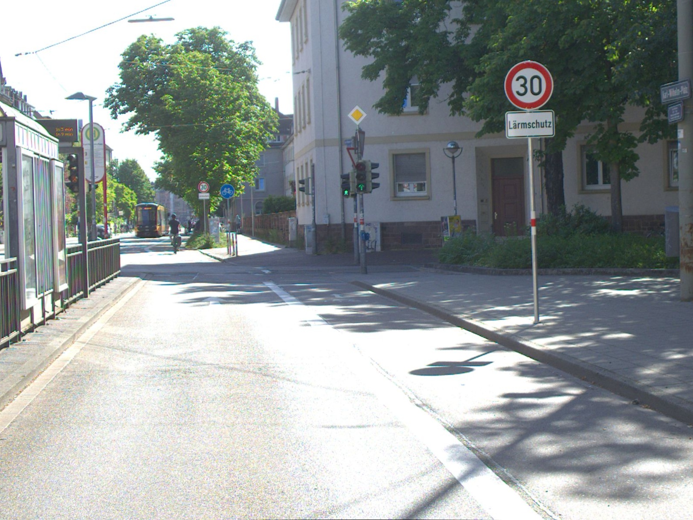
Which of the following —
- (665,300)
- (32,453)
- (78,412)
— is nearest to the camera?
(32,453)

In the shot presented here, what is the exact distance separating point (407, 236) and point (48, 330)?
35.1m

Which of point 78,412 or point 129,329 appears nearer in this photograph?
point 78,412

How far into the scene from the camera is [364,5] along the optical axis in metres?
46.6

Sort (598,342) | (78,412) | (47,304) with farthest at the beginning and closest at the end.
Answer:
(47,304), (598,342), (78,412)

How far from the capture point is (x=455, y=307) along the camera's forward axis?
71.9 feet

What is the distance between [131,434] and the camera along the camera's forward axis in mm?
10186

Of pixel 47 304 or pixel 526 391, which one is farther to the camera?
pixel 47 304

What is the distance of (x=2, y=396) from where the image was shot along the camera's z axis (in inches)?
461

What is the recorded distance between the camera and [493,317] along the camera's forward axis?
19349mm

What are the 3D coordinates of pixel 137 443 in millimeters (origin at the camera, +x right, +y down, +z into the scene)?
(-1400, 1221, 9942)

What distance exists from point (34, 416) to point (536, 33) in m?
25.1

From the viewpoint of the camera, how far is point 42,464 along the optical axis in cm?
909

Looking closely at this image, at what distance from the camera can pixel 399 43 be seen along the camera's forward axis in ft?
152

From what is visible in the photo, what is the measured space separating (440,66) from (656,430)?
35019mm

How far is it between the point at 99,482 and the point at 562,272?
836 inches

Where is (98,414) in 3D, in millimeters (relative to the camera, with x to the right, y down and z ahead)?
(-1881, 1166, 11295)

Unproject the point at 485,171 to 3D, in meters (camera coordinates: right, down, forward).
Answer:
(4.88, -3.07, 51.95)

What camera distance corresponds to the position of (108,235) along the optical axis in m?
31.4

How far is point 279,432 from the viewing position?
10143 mm

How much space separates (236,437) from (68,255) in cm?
1149

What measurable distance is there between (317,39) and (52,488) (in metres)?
49.8

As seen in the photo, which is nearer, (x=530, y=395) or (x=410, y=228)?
(x=530, y=395)
